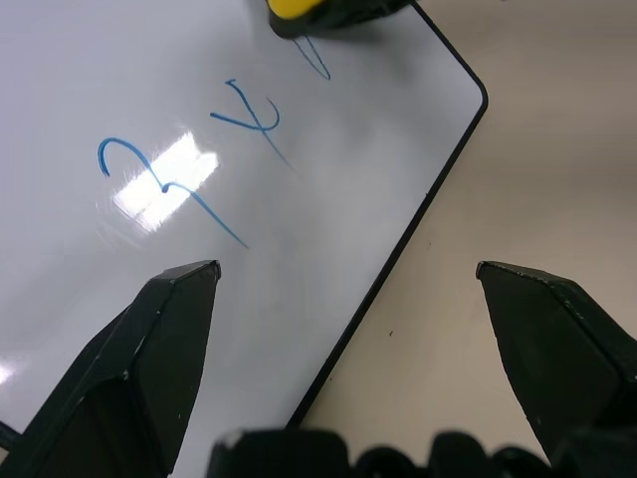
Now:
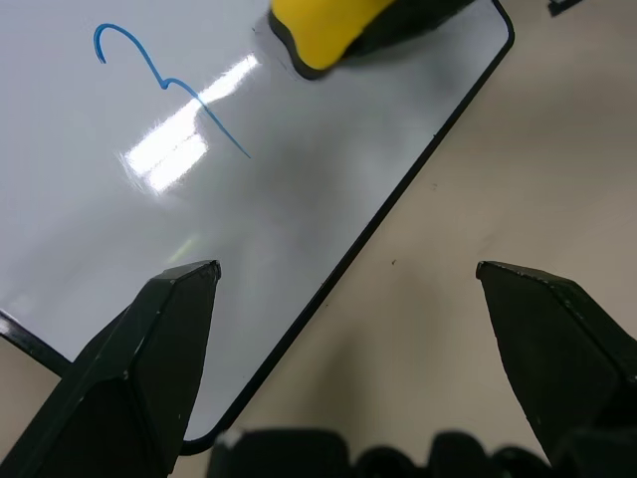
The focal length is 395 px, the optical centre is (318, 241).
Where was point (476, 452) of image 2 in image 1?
on the gripper
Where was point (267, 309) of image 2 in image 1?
[250, 368]
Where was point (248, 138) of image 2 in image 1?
[224, 210]
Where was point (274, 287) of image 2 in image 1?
[255, 347]
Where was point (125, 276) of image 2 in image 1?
hidden
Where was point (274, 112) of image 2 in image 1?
[247, 182]
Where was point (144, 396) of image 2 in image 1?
on the gripper
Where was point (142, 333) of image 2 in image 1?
on the gripper
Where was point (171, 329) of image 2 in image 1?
on the gripper
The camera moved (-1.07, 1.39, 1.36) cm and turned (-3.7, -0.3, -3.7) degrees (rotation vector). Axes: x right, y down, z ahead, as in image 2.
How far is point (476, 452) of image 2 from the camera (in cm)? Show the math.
In image 1: it moves with the camera, so can't triangulate
Depth ≈ 5.6 cm
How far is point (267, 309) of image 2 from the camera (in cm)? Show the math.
In image 1: (250, 368)
Lens distortion: small
Without the rotation = (250, 368) rotated by (3.7, 0.3, 3.7) degrees = (246, 336)
Disparity in y = 336 - 309 = 27 px
Pixels from centre = 336 - 241 = 95 px
Depth = (focal length × move down - pixels from centre × move ahead) / disparity = (395 × 1.39 - 95 × 1.36) / 27 = (549.05 - 129.2) / 27 = 419.85 / 27 = 15.6 cm
